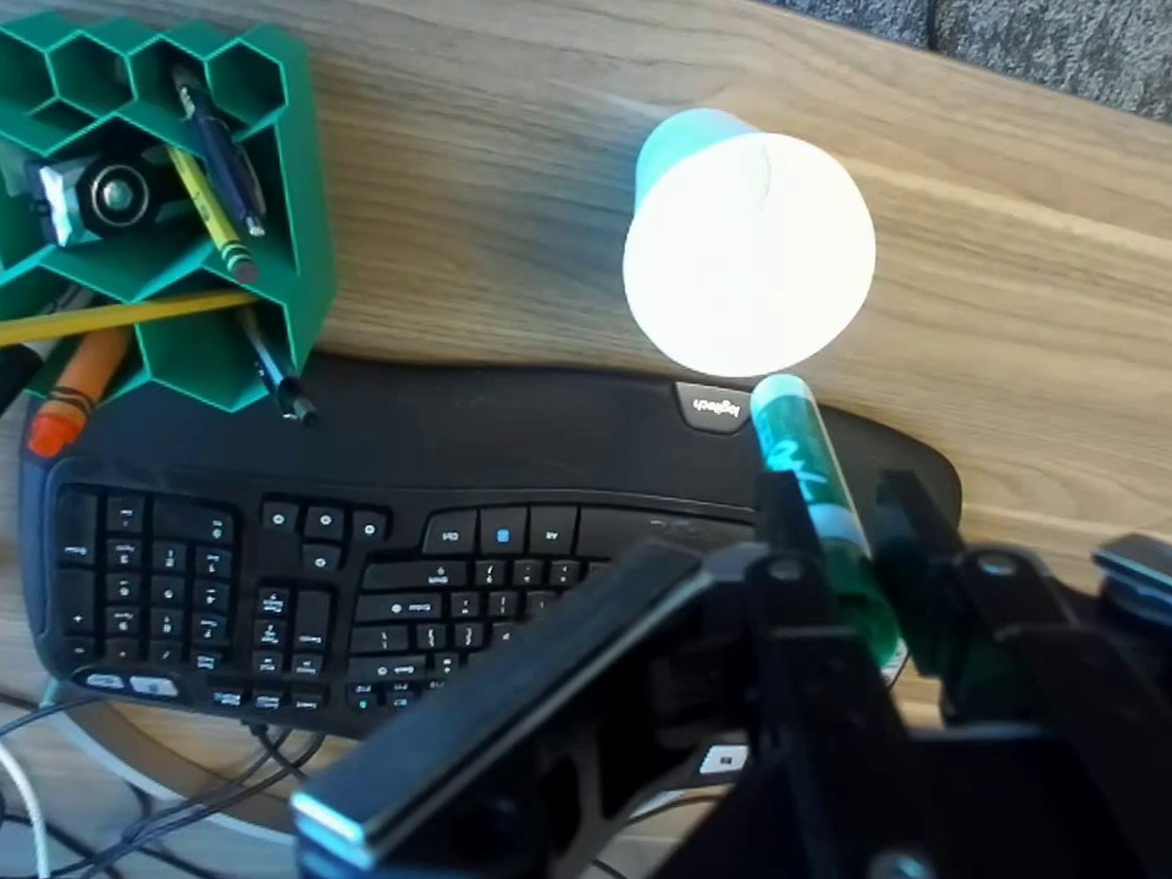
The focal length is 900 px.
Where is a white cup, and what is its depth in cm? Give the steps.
Pixel: (751, 258)
Edges: (628, 230), (876, 266)
Size in the image = √((876 - 628)² + (266 - 230)²) = 251 px
Real size ≈ 8.8 cm
Depth = focal length × real size / size in the image = 900 × 8.8 / 251 = 31.6 cm
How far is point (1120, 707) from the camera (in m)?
0.092
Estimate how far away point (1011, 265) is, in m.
0.442
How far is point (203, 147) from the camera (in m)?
0.289
